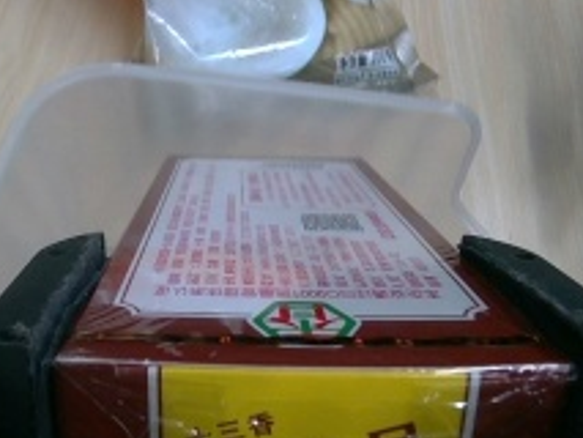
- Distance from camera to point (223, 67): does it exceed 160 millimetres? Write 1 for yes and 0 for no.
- 1
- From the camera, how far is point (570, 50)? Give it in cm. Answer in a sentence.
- Relative to the camera, point (570, 50) sits at a depth of 32.5 centimetres.
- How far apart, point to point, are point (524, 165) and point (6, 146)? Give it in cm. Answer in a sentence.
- Measured in 3D, the distance from point (524, 165) to point (6, 146) is 22.3 centimetres.
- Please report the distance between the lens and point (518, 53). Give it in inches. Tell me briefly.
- The depth of point (518, 53) is 12.6 inches.
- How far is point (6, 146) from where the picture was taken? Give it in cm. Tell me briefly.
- The distance between the lens and point (6, 146) is 14.8 centimetres.
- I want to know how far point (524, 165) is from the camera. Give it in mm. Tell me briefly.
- The range from the camera to point (524, 165) is 282 millimetres.
